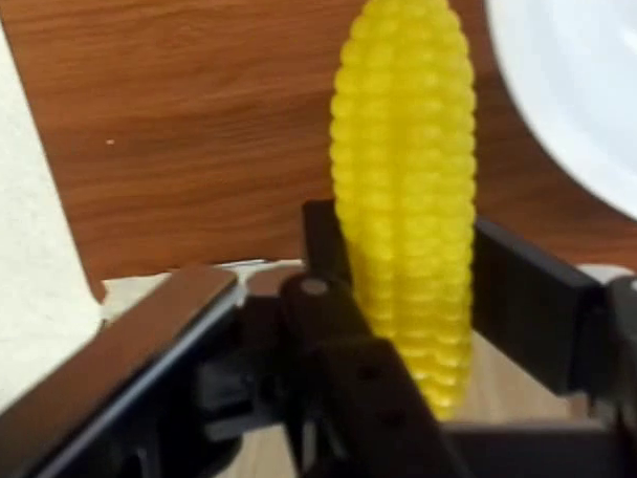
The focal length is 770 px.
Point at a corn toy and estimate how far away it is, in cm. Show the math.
Position in the image: (401, 110)
Edge pixels: (334, 197), (475, 202)
Size in the image = sqrt((475 - 334)^2 + (202 - 197)^2) = 141 px
Real size: about 2.8 cm
Distance = focal length * real size / size in the image = 770 * 2.8 / 141 = 15.3 cm
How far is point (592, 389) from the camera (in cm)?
9.3
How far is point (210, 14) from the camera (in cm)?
32.8
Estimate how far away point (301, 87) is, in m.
0.338
